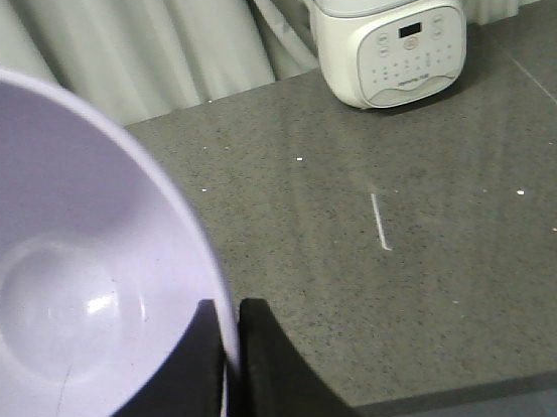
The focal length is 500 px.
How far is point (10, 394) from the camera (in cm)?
16.0
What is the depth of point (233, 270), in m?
0.630
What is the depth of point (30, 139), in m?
0.139
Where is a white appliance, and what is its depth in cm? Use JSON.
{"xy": [390, 40], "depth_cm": 67.4}
